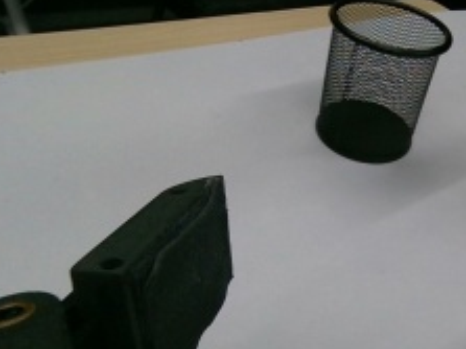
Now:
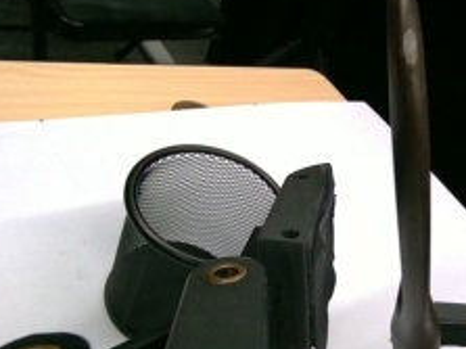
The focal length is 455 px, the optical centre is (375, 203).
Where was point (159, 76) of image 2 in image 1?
[304, 14]
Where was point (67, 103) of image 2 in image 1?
[249, 37]
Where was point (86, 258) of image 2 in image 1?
[297, 113]
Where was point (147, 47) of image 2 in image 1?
hidden
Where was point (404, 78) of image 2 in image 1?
moved
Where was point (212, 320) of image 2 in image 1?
on the gripper
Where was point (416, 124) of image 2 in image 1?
moved
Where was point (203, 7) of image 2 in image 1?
out of view
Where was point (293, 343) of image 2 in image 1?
on the gripper
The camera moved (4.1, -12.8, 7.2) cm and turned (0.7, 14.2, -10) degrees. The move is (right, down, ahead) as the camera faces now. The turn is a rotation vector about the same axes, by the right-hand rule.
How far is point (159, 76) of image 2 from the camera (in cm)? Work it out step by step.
Same point in image 1: (304, 14)
Lens distortion: small
Without the rotation = (304, 14) rotated by (-0.7, -14.2, 10) degrees = (219, -11)
Shift in y = -11 - 76 = -87 px
Pixels from centre = -11 - 203 = -214 px
Depth = (focal length · move down - pixels from centre · move ahead) / shift = (455 · (-12.8) - (-214) · 7.2) / (-87) = (-5824 - (-1540.8)) / (-87) = -4283.2 / (-87) = 49.2 cm
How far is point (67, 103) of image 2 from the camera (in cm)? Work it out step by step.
Same point in image 1: (249, 37)
Lens distortion: small
Without the rotation = (249, 37) rotated by (-0.7, -14.2, 10) degrees = (152, -4)
Shift in y = -4 - 103 = -107 px
Pixels from centre = -4 - 203 = -207 px
Depth = (focal length · move down - pixels from centre · move ahead) / shift = (455 · (-12.8) - (-207) · 7.2) / (-107) = (-5824 - (-1490.4)) / (-107) = -4333.6 / (-107) = 40.5 cm
